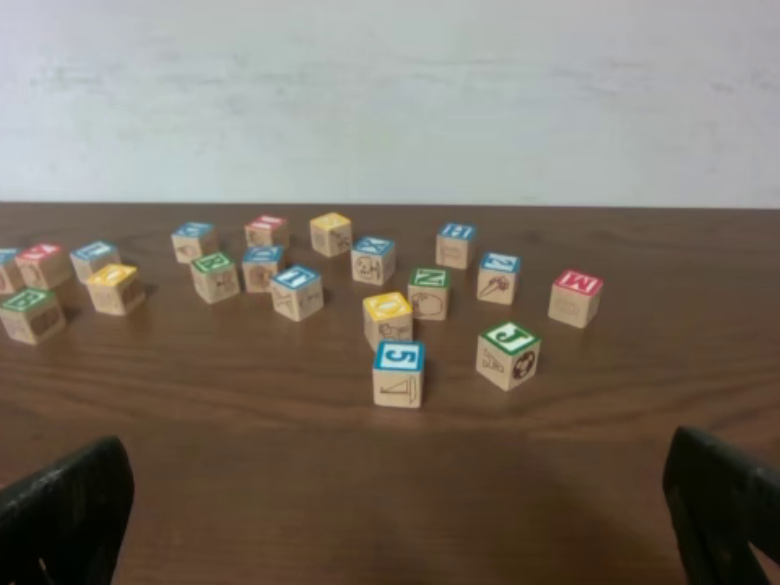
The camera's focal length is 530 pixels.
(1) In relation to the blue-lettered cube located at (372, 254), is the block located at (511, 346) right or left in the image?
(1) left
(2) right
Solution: (2) right
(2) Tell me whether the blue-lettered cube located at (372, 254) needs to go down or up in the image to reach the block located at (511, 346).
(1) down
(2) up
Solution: (1) down
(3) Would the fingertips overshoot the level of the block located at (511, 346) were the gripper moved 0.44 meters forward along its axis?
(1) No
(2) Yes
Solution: (2) Yes
